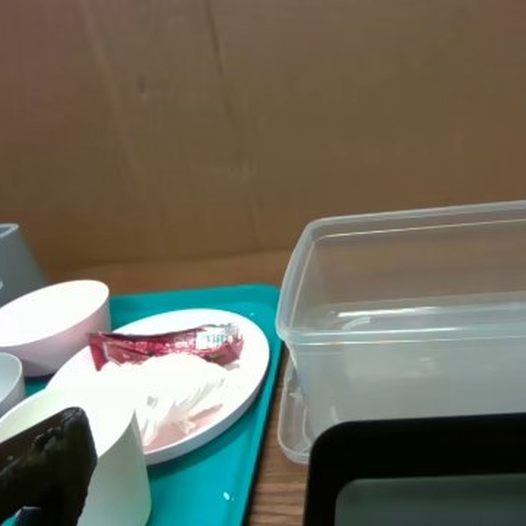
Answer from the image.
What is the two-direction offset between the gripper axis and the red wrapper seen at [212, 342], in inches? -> 3.8 in to the left, 6.8 in down
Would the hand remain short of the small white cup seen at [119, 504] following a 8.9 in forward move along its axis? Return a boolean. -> false
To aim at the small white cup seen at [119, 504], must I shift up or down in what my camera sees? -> down
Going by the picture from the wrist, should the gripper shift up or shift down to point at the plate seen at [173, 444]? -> down
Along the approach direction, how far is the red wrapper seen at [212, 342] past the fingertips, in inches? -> 11.3 in
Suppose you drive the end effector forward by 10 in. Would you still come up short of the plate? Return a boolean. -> false
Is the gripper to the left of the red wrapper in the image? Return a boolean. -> false
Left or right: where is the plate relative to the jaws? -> left
